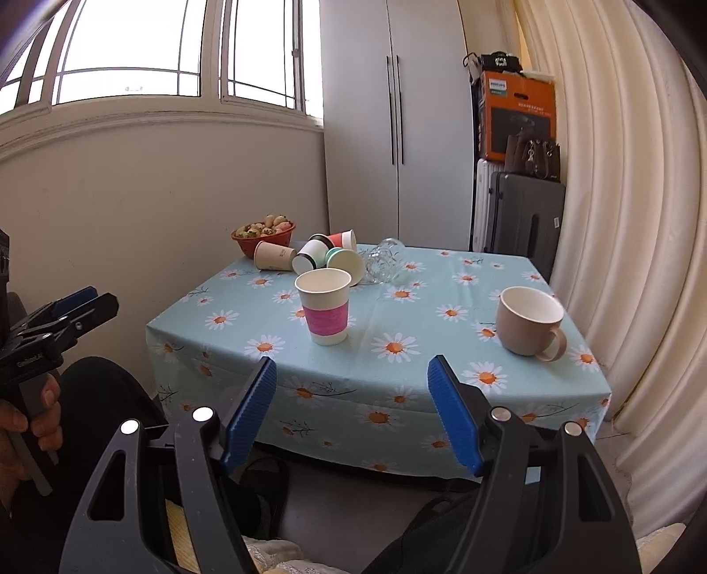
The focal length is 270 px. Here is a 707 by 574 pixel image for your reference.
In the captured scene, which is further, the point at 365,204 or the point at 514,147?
the point at 365,204

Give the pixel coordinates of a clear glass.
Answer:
(383, 264)

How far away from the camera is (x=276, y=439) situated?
17.74 inches

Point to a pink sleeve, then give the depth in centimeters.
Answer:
(324, 307), 34.3 centimeters

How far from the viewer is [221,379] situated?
40.7 cm

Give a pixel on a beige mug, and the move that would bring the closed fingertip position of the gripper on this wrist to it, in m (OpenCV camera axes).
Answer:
(528,322), offset (0.220, -0.001, 0.155)

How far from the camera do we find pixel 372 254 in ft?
1.766

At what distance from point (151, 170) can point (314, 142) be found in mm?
1240

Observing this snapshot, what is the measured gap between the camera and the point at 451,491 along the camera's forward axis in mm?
485

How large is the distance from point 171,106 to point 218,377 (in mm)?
845

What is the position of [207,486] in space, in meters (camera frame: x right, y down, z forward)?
(-0.034, 0.046, 0.045)

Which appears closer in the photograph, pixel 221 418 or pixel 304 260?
pixel 221 418

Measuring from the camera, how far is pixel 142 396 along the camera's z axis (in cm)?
23.8

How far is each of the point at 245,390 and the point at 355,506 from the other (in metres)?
0.605

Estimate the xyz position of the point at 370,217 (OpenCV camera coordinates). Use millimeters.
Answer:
(145, -534, 1867)

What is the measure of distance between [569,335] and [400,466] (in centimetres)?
36.1

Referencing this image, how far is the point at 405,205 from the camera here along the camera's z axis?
1754 millimetres

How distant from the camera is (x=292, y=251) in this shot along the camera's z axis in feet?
2.009

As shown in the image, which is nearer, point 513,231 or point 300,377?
point 300,377

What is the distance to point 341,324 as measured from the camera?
371mm
